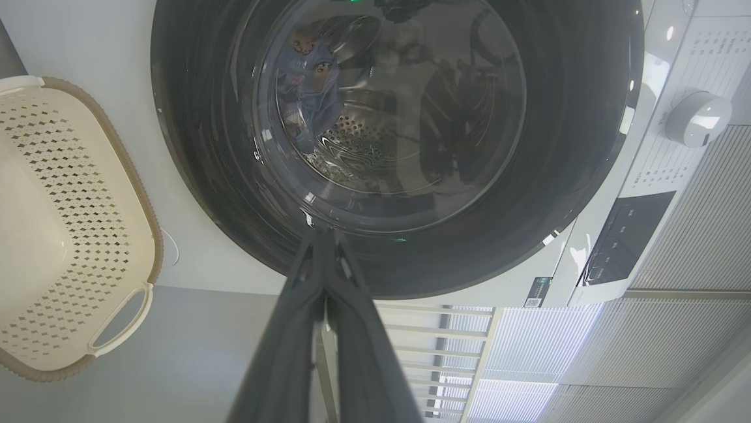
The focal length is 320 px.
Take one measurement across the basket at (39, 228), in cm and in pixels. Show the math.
Actual span ≈ 29.6 cm
Opposite edges: (39, 78), (39, 380)
Apparent span = 380 - 78 = 302 px
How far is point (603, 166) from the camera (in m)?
0.295
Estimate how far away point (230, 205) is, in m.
0.391
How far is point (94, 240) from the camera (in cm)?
45.5
